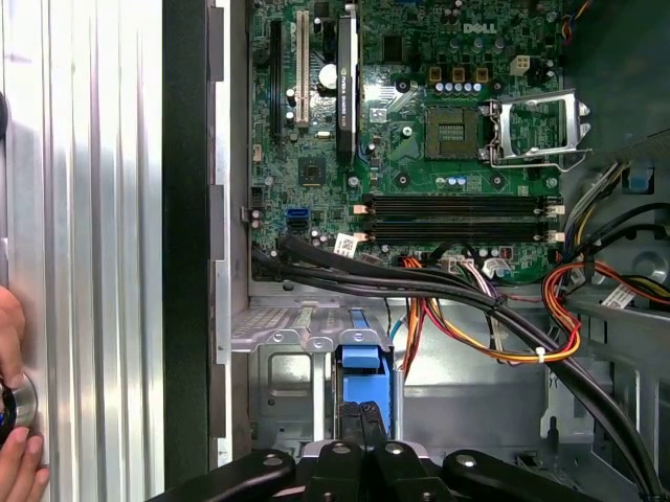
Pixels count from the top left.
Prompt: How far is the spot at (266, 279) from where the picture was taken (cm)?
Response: 32.5 centimeters

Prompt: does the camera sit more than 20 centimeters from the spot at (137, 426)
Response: Yep

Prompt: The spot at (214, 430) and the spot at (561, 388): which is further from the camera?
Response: The spot at (561, 388)

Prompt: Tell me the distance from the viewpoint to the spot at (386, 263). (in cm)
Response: 32.1 centimeters

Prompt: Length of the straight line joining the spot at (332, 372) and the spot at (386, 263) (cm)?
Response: 14.5 centimeters

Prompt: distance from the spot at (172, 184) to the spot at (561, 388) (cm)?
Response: 28.0 centimeters

